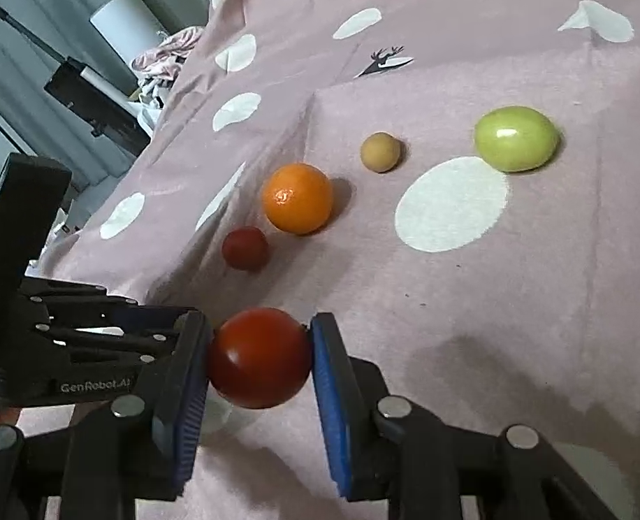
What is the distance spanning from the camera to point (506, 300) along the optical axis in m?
0.177

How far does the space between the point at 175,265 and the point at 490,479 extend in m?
0.252

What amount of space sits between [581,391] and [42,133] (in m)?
2.559

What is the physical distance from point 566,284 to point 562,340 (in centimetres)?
2.6

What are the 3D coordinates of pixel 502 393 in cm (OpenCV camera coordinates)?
(7.2, 5.3, 15.1)

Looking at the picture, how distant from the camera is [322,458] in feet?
0.573

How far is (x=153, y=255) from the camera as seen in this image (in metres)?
0.366

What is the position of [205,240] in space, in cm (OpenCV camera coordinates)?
(-8.0, -1.3, 29.2)

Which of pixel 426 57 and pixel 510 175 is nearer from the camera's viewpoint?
pixel 510 175

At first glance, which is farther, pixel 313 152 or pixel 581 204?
pixel 313 152

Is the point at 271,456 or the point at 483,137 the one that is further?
the point at 483,137

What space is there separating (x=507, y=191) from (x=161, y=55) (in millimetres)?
730

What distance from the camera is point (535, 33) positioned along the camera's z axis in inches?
10.79

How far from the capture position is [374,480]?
0.072 m

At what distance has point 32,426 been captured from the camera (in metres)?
0.277

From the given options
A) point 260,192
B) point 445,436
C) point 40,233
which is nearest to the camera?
point 445,436

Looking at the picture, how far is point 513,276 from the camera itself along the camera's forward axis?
183 millimetres

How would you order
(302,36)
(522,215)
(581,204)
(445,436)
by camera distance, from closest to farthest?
(445,436) < (581,204) < (522,215) < (302,36)

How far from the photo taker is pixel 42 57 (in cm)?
146.0

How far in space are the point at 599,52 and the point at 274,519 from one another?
279mm

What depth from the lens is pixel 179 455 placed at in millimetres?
72

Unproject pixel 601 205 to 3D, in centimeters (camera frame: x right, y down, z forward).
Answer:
(12.8, -2.0, 16.2)

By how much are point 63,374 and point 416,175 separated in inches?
8.87
